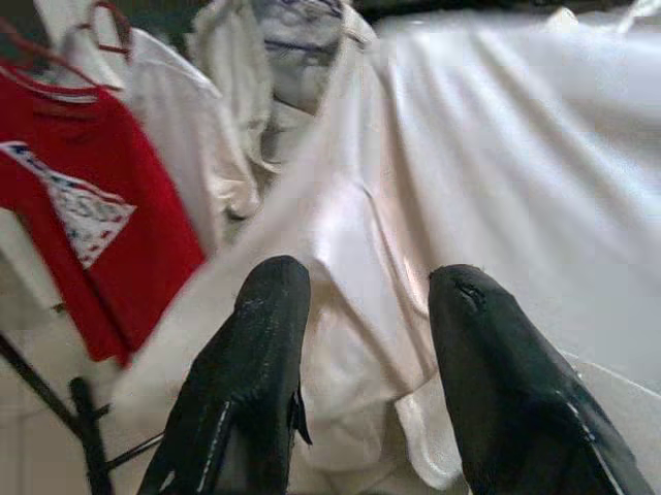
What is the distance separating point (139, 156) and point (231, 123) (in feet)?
0.420

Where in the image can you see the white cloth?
[496, 186]

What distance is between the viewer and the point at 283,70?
745 mm

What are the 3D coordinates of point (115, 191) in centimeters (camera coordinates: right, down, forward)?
(-31.1, -8.2, 59.3)

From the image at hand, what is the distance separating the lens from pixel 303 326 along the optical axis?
8.5 cm

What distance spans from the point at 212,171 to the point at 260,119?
11.7 centimetres

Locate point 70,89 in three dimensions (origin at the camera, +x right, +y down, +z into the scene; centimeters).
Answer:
(-32.4, -19.6, 51.3)

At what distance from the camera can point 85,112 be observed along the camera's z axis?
526 mm

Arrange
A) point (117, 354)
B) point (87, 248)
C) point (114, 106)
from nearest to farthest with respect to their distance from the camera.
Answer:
point (114, 106)
point (87, 248)
point (117, 354)

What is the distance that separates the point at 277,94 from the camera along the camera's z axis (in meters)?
0.779

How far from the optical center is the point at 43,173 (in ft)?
1.948

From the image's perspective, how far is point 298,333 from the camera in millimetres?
79

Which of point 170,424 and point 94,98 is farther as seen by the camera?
point 94,98

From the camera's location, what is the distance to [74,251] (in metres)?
0.682

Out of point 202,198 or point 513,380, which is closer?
point 513,380

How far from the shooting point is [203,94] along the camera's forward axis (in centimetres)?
56.0

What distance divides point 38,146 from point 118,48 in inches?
6.82

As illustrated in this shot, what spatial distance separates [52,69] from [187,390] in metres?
0.604
